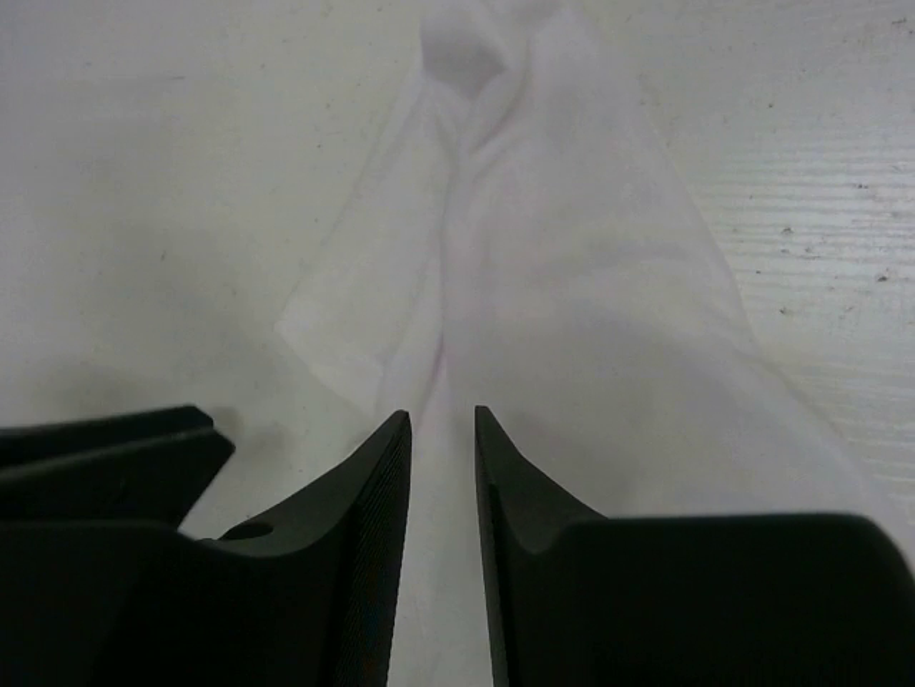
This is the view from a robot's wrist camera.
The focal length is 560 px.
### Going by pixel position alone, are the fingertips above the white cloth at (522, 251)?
No.

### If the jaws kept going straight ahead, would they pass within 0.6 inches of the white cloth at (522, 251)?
No.

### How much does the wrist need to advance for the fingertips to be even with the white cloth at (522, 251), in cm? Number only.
7.2

